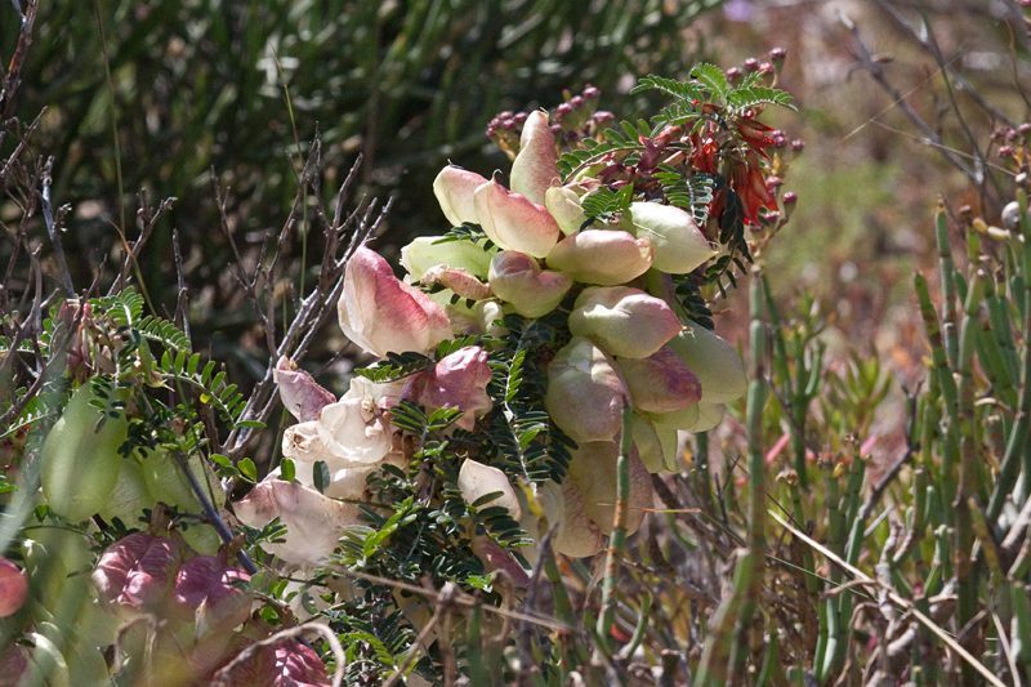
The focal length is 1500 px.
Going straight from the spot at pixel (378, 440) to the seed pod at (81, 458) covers 100 mm.
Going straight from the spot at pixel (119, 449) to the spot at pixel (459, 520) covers 119 mm.
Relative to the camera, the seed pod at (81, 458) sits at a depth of 499 mm.
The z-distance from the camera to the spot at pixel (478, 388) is 523 mm.
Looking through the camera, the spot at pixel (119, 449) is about 509 mm away.
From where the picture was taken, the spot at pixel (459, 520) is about 523 mm away.
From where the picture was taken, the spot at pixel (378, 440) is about 527 mm away.
